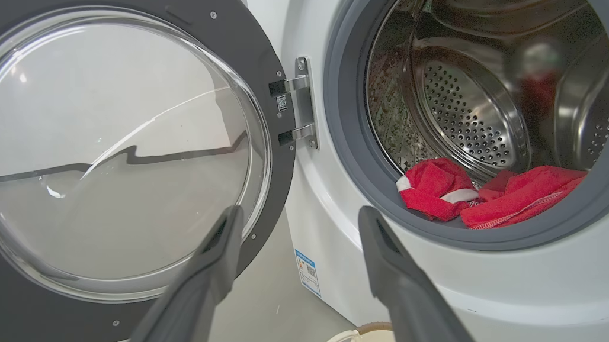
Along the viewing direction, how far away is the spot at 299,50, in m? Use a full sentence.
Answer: The distance from the camera to the spot at 299,50 is 0.442 m.
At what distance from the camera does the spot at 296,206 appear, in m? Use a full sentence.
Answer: The range from the camera to the spot at 296,206 is 0.577 m.
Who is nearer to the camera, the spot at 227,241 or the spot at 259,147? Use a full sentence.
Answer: Of the spot at 227,241 and the spot at 259,147, the shallower in depth is the spot at 227,241.
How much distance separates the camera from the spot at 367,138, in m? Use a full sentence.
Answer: Judging by eye, the spot at 367,138 is 0.479 m from the camera.
